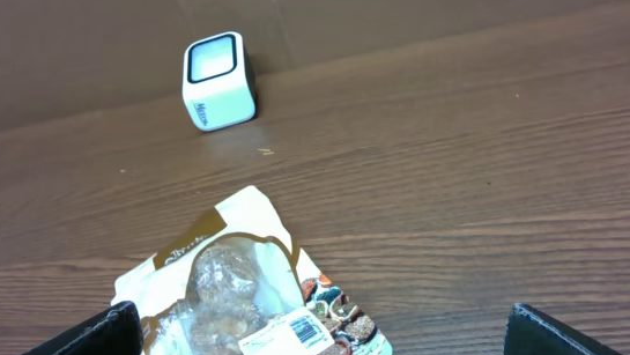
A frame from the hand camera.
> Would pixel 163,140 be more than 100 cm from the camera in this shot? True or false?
false
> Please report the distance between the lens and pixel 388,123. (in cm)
About 42.2 cm.
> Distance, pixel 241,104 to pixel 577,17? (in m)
It's about 0.456 m.
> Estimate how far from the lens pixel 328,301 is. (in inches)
About 9.4 in from the camera.
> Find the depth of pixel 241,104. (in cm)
Roughly 50.4 cm from the viewpoint.
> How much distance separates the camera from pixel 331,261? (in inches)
It's about 11.8 in away.
